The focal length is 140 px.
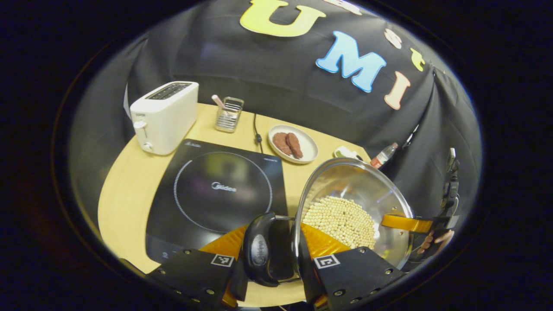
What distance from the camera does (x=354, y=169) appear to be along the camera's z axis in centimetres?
21.9

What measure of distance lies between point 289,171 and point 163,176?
36.7 centimetres

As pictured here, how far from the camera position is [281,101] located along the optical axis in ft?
2.007

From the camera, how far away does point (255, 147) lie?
0.477 metres

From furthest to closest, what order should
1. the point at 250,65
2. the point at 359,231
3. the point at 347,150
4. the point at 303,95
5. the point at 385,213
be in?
the point at 347,150 > the point at 303,95 > the point at 250,65 > the point at 385,213 > the point at 359,231

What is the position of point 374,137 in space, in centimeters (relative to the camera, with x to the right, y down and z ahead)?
(74.3, -18.8, 83.9)

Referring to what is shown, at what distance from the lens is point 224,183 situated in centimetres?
28.1

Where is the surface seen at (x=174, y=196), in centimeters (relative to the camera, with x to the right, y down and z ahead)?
(-19.7, 8.3, 20.7)

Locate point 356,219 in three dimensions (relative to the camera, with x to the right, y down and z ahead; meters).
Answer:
(0.151, 0.128, 0.204)

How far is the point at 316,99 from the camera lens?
2.021 ft

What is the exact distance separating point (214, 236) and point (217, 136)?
0.364 metres

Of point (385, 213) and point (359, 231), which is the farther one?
point (385, 213)

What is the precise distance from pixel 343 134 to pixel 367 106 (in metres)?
0.265

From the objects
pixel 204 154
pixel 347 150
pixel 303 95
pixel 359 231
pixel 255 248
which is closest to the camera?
pixel 255 248

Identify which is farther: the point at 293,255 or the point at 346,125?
the point at 346,125

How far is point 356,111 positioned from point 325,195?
0.713 meters

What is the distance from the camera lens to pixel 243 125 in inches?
21.56

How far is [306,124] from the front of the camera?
2.399ft

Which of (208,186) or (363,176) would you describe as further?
(208,186)

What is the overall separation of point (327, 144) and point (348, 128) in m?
0.241

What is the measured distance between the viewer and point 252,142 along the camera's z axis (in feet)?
1.602

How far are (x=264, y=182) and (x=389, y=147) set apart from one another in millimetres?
755

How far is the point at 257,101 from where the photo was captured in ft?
1.967
